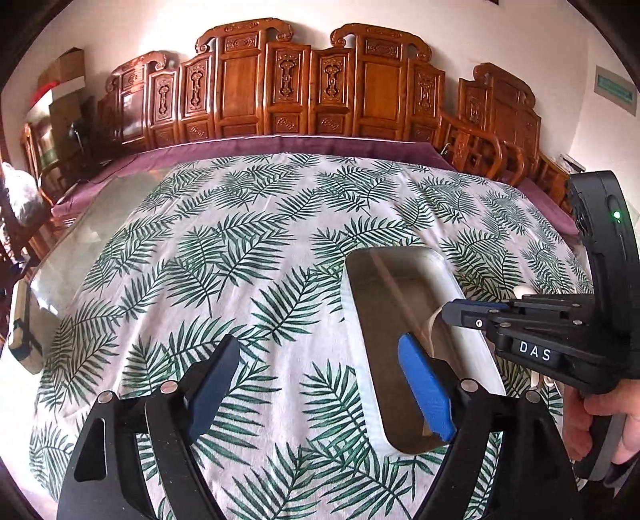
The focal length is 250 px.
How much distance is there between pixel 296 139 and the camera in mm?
987

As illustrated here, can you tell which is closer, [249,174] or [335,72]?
[249,174]

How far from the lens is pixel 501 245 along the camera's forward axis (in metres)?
0.38

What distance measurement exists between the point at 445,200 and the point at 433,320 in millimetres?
325

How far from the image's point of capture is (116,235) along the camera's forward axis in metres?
0.35

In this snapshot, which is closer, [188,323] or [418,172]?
[188,323]

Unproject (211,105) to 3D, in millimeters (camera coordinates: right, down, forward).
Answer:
(-560, -860, 963)

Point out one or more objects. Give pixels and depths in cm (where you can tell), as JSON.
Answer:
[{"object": "glass tabletop", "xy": [60, 260]}, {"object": "grey metal tray", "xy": [354, 320], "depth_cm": 21.5}]

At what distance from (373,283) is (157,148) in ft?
4.75

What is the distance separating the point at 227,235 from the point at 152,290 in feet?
0.46

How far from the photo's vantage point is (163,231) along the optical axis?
1.183ft

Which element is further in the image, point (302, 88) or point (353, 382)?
point (302, 88)

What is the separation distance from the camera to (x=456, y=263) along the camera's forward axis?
0.34m

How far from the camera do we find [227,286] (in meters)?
0.29

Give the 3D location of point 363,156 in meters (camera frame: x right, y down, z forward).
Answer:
(0.173, -0.454, 0.880)

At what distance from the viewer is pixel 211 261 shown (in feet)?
1.04

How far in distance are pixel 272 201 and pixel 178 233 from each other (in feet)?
0.57

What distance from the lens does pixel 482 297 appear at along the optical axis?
292 millimetres
